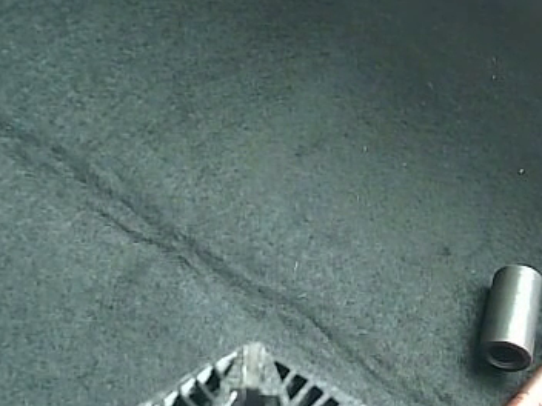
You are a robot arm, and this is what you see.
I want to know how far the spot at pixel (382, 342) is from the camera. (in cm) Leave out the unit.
21.5
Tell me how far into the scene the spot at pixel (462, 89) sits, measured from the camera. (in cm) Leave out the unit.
29.9
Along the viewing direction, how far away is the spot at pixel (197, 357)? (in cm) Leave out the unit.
19.2
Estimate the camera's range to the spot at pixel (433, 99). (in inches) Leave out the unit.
11.4
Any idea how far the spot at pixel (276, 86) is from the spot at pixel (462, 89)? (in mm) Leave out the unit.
89
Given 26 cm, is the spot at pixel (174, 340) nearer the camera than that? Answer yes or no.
Yes
